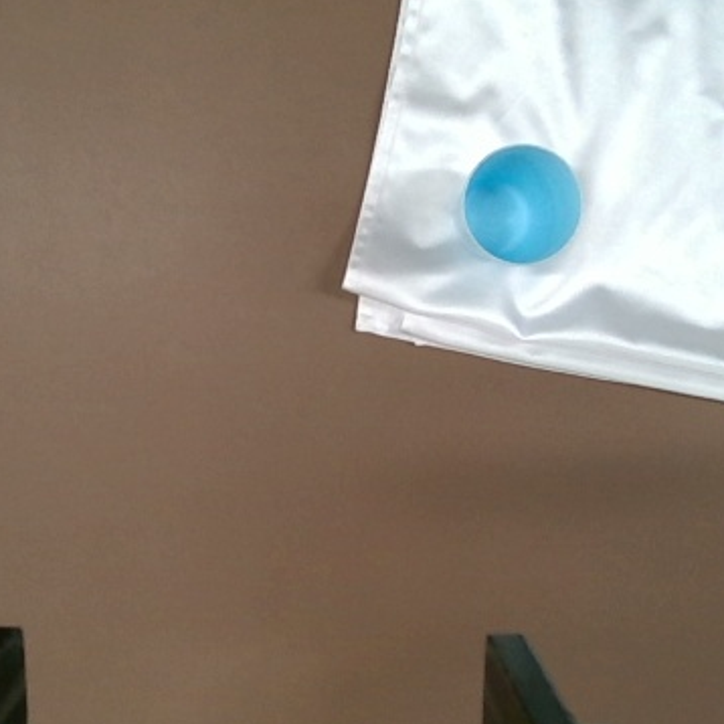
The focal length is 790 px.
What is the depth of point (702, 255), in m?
0.571
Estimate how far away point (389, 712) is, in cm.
62.3
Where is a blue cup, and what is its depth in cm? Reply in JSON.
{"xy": [526, 205], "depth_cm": 49.5}
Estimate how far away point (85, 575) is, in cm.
61.8
